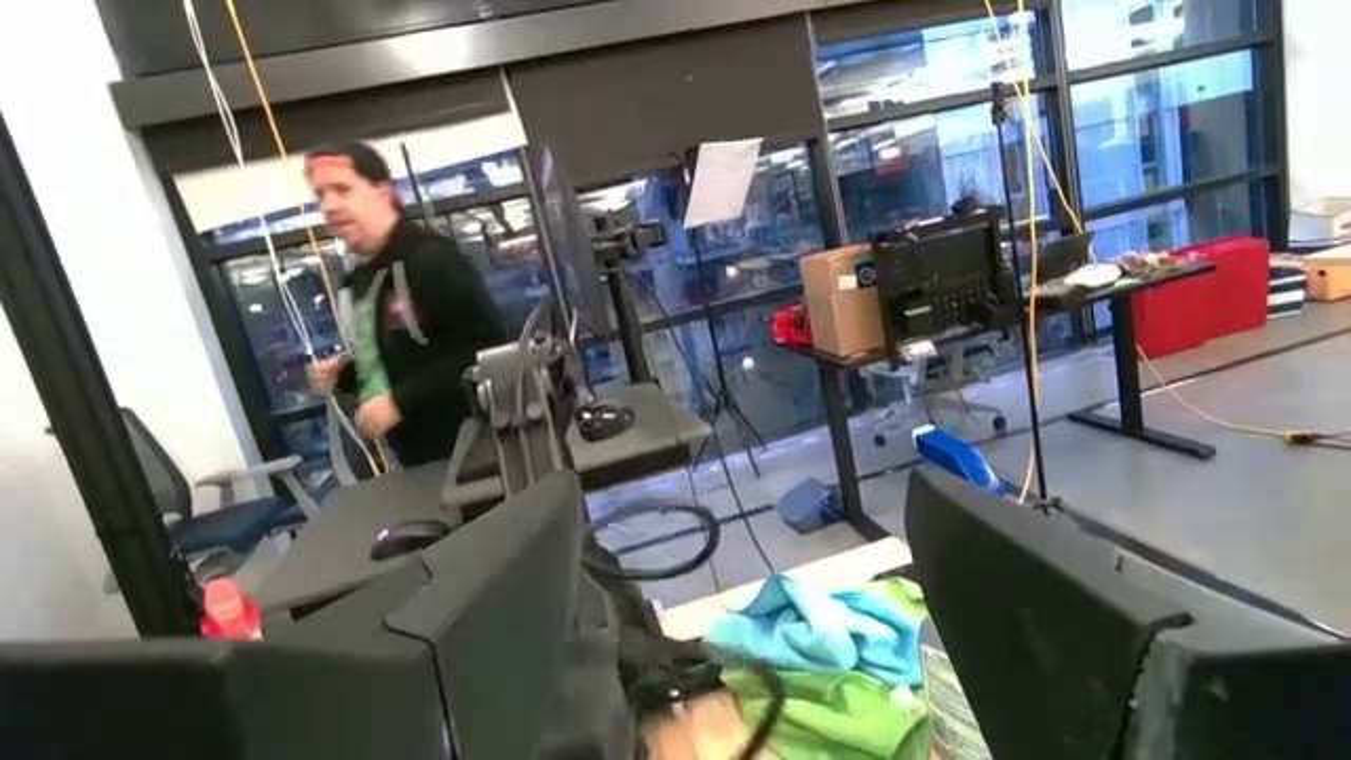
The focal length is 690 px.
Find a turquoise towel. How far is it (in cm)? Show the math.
Position in the image: (805, 630)
Endpoints: (811, 669), (824, 594)
Apparent size = √((824 - 811)² + (669 - 594)²) = 76 px
True size ≈ 7.1 cm
Distance from the camera = focal length × true size / apparent size = 690 × 7.1 / 76 = 64.5 cm
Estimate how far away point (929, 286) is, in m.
2.408
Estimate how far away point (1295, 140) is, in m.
4.433
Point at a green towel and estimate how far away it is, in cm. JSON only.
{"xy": [841, 725], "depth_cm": 59.7}
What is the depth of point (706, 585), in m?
2.690
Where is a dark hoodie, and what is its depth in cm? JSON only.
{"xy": [438, 319], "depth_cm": 161.7}
